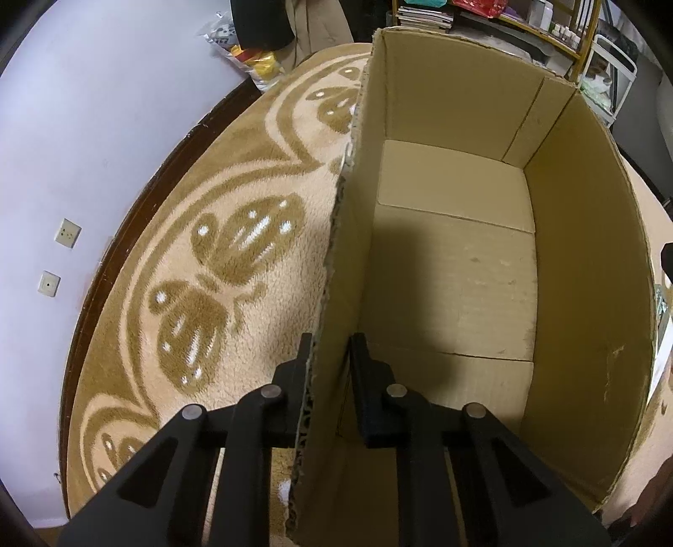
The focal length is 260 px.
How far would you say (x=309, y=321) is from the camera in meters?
0.180

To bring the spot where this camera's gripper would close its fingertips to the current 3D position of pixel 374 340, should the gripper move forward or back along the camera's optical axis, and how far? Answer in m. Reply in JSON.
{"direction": "forward", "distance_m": 0.033}

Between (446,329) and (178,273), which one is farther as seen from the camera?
(178,273)

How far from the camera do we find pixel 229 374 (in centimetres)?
17.9

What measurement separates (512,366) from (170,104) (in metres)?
1.148

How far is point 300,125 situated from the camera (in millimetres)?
254

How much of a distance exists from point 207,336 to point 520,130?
0.305 metres

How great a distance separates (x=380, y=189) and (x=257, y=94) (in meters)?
1.158

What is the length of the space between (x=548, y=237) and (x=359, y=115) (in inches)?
6.65

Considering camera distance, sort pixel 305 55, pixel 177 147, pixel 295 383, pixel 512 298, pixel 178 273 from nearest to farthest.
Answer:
pixel 295 383
pixel 512 298
pixel 178 273
pixel 305 55
pixel 177 147

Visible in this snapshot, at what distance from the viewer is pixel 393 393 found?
2.97 inches

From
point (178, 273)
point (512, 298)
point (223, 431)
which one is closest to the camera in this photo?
point (223, 431)

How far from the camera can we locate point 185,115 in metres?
0.766

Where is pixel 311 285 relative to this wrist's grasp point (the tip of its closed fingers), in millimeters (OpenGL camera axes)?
(-15, 27, -58)

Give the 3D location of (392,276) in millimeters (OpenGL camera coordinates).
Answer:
(41, -1, -173)

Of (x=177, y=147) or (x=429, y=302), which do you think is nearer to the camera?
(x=429, y=302)

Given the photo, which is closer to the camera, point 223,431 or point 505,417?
point 223,431

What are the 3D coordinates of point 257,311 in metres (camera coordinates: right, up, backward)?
(-0.057, -0.028, -0.191)

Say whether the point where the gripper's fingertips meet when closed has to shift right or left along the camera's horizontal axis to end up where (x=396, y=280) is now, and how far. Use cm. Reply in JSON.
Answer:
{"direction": "right", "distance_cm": 4.3}

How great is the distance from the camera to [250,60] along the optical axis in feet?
2.248

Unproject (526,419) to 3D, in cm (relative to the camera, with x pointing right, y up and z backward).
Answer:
(13.9, -10.4, -12.5)

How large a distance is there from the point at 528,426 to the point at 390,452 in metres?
0.103

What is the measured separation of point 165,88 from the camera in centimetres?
60.8

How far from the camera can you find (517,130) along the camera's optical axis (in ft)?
0.465

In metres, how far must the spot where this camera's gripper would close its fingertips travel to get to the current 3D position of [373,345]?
0.043

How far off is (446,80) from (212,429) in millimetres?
218

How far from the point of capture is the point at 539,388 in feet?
0.407
